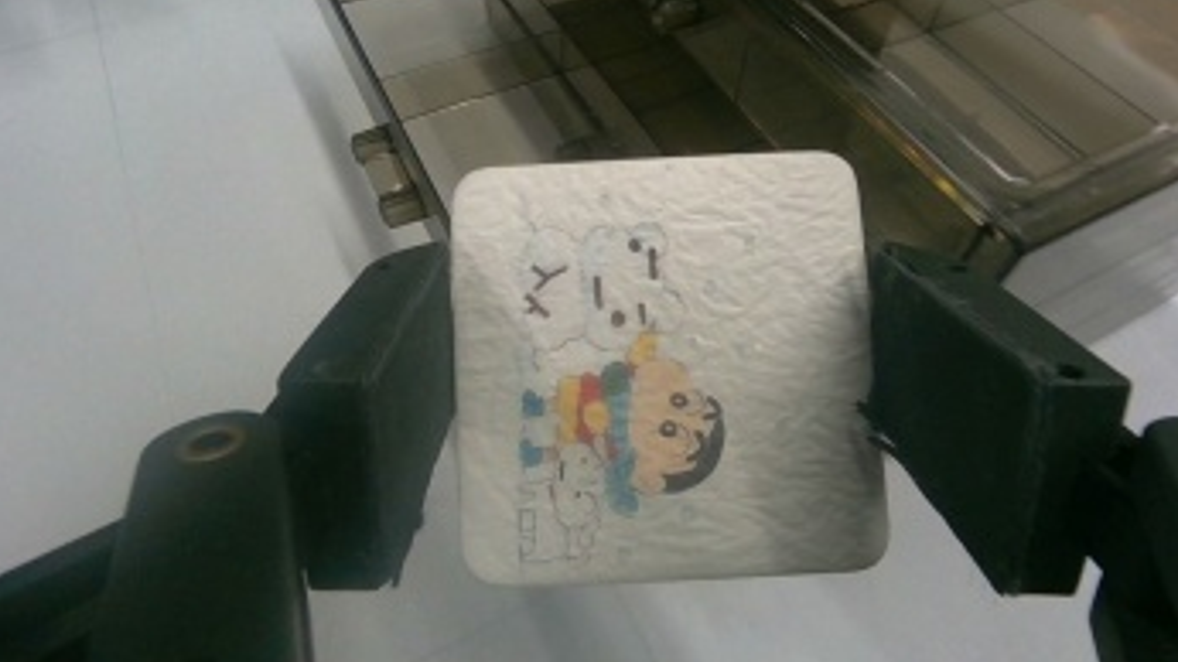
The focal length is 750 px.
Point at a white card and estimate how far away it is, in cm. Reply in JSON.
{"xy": [670, 458], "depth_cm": 8.6}
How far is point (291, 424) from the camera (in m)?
0.066
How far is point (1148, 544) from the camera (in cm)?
6.0
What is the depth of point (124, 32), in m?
0.323
